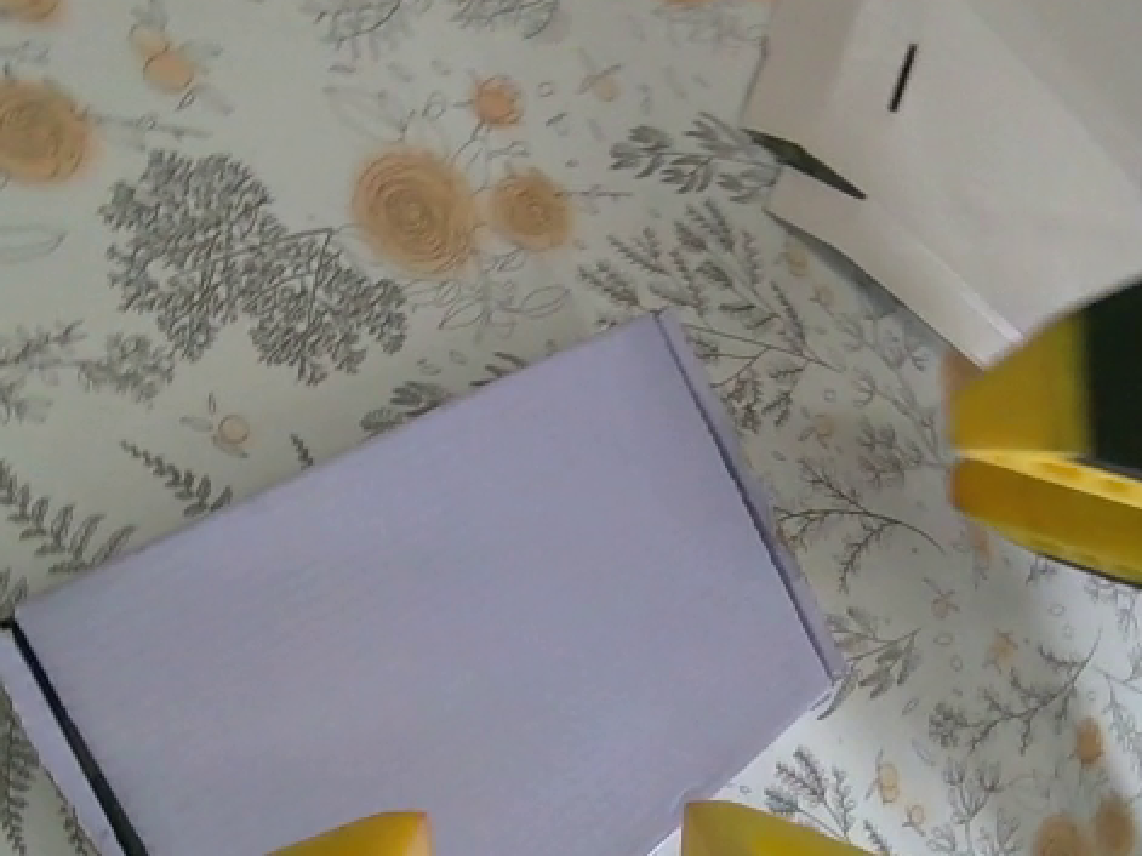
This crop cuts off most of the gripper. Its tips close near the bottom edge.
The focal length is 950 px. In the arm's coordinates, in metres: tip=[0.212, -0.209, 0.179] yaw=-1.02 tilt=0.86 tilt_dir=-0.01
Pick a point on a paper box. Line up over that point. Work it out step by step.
Paper box: at (524, 621)
Where the gripper would land: (240, 798)
Offset right in the image ≈ 0.070 m
Offset up in the image ≈ 0.043 m
Image right, in the arm's axes = (cos(yaw), sin(yaw)) = (cos(-1.02), sin(-1.02)) = (0.523, -0.852)
Image up, in the arm's axes = (-sin(yaw), cos(yaw)) = (0.852, 0.523)
Move = offset right * image right + offset up * image up = 0.070 * (0.523, -0.852) + 0.043 * (0.852, 0.523) = (0.073, -0.037) m
Target = tip + move = (0.212, -0.209) + (0.073, -0.037) = (0.285, -0.246) m
Length of the move = sqrt(0.073^2 + (-0.037)^2) = 0.082 m
Lined up to begin with (within 0.02 m)? 0.082 >= 0.02, so no
